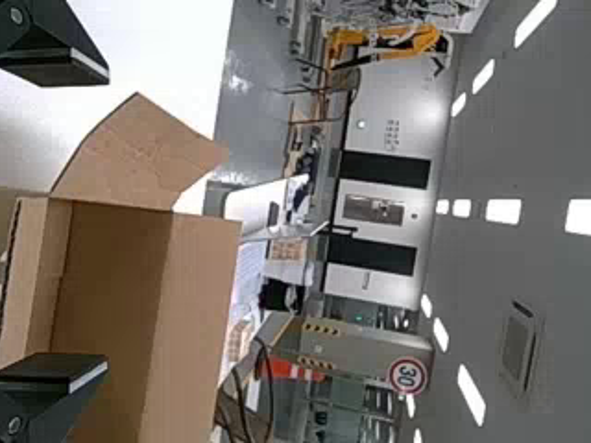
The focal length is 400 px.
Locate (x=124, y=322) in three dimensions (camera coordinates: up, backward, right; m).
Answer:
(-0.086, -0.341, -0.146)

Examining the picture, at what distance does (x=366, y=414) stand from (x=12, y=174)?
12.590 m

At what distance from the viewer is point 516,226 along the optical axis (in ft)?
15.010

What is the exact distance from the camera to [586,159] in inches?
128.56

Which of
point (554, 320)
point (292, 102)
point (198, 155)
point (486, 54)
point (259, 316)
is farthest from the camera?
point (486, 54)

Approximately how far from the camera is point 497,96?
6164 millimetres

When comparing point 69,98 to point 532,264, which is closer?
point 69,98

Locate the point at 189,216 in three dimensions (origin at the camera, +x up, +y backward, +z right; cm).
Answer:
(0.4, -34.8, -9.2)

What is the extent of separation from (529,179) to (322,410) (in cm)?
964.3

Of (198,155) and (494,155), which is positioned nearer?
(198,155)

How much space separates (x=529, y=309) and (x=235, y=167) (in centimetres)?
312.9

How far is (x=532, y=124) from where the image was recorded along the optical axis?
4571 mm

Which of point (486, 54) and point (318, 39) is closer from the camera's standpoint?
point (318, 39)

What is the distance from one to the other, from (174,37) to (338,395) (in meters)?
12.378

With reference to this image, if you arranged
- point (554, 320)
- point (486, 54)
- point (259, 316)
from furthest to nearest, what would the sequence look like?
point (486, 54), point (554, 320), point (259, 316)

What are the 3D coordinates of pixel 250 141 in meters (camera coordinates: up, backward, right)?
(0.699, -3.476, -0.392)

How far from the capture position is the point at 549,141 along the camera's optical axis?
4.049 metres

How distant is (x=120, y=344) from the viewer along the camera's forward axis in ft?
1.116

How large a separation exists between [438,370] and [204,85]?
765.9cm

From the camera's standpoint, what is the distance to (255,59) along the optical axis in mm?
3305

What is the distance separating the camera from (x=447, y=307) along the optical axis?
7.182 m

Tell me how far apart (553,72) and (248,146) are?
11.070 feet

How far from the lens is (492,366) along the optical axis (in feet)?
14.979
